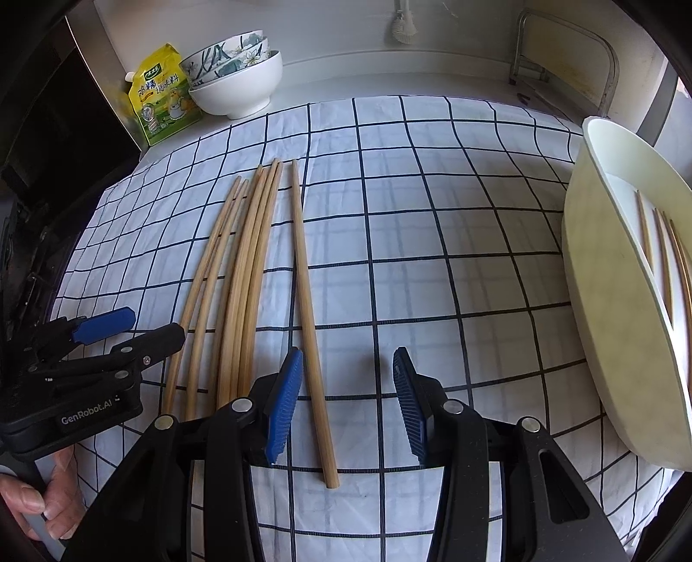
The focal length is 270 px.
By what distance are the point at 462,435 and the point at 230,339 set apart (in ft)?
0.42

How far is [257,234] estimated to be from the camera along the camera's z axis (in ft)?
0.58

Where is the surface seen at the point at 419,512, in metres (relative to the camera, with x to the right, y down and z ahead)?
(0.036, 0.109, 0.096)

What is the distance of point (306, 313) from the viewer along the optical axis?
14.9cm

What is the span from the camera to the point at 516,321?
13.1cm

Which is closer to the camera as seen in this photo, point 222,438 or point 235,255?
point 222,438

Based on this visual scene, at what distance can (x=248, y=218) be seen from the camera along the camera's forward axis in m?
0.18

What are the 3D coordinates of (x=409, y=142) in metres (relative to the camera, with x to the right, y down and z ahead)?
(0.056, -0.138, 0.208)

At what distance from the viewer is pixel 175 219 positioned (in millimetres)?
209

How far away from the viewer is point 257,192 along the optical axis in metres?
0.19

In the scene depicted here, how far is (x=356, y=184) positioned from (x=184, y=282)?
5.96 inches

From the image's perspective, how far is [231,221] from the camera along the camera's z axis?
18.9cm

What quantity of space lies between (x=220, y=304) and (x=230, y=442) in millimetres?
114

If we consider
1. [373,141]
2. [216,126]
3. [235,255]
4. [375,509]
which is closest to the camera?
[375,509]

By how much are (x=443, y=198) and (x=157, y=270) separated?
238 millimetres

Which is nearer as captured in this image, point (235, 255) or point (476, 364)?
point (476, 364)

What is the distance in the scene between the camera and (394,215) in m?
0.17
